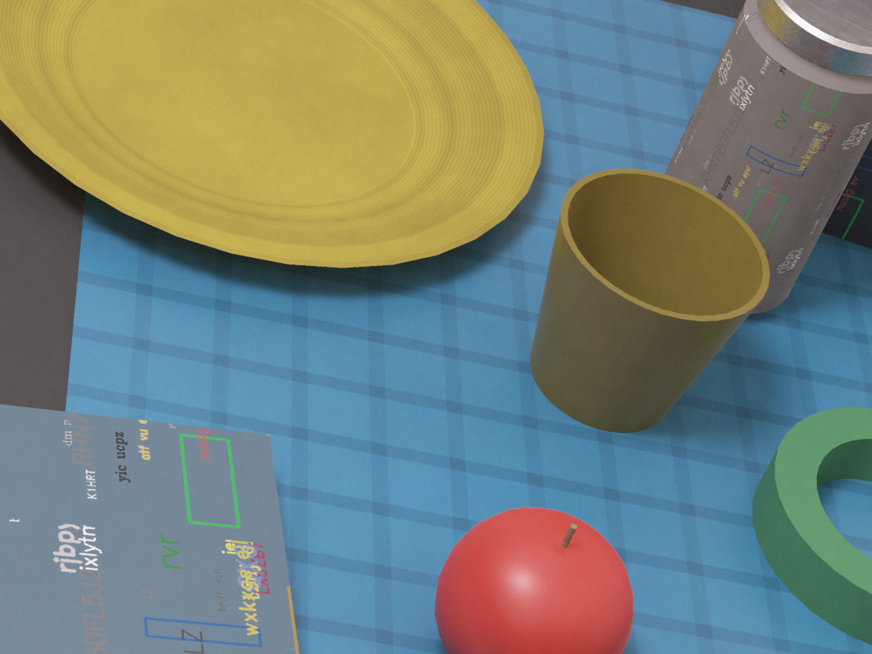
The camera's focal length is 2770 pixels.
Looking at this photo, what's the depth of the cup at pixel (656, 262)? 1137 mm
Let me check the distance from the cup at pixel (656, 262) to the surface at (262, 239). 162 mm
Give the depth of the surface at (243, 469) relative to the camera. 1003 mm
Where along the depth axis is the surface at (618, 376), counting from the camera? 1087 mm
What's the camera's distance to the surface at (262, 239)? 1111 mm
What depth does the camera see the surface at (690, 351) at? 1076 mm
